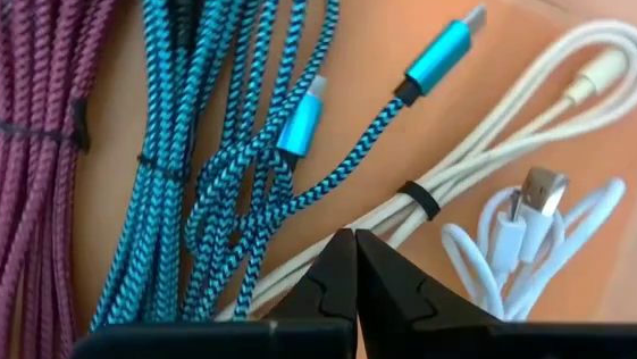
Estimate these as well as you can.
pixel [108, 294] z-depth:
11.6 cm
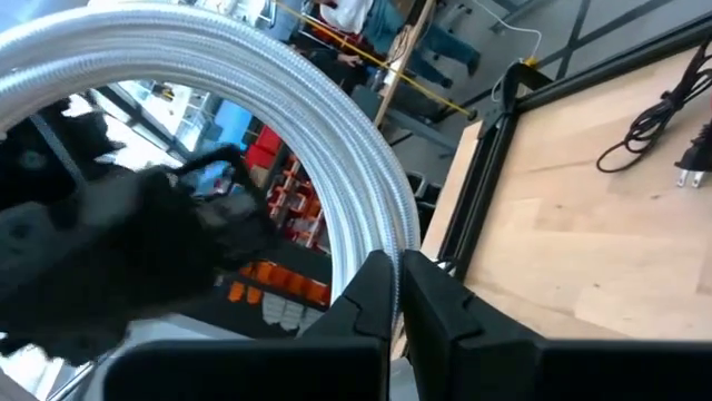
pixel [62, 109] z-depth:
15.6 cm
